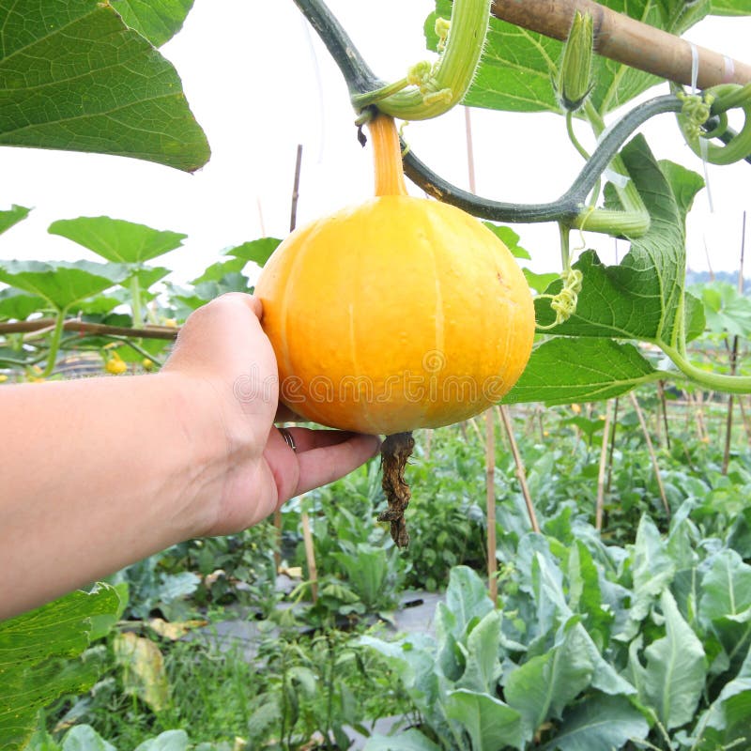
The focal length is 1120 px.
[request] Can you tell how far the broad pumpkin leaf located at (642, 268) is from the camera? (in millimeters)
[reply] 758
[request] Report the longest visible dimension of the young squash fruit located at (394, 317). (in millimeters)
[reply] 215
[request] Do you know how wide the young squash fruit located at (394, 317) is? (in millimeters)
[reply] 136
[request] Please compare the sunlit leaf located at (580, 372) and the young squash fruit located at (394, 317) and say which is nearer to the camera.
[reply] young squash fruit
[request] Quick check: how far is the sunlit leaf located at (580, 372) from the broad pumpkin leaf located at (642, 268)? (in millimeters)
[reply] 115
